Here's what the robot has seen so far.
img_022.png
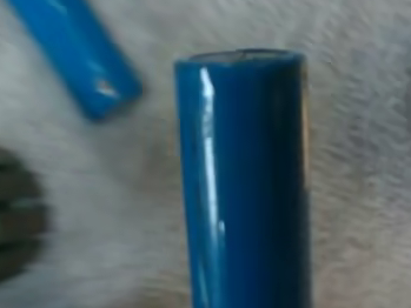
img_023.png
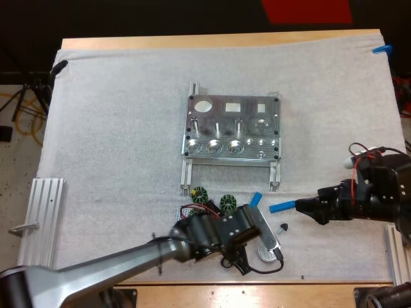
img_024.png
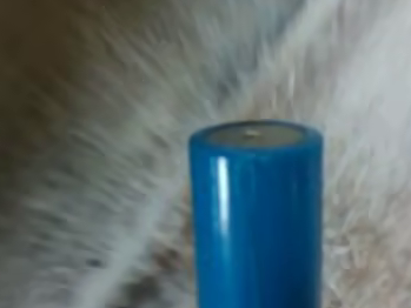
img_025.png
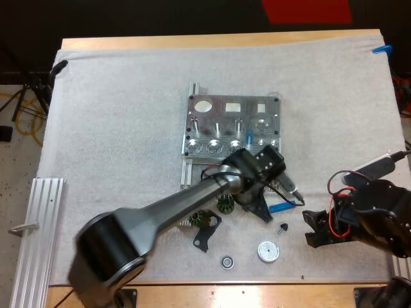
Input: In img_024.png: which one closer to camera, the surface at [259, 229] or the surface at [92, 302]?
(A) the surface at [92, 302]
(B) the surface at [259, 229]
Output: (B) the surface at [259, 229]
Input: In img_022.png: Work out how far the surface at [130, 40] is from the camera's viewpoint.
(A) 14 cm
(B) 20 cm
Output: (B) 20 cm
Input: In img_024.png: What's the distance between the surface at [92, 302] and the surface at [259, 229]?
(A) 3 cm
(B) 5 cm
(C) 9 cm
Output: (C) 9 cm
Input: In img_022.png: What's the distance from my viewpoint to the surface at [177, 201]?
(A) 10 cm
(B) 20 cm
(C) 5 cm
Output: (B) 20 cm
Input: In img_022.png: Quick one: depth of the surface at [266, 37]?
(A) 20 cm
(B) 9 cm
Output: (A) 20 cm
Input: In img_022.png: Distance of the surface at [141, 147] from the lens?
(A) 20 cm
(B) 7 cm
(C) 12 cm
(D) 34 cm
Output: (A) 20 cm
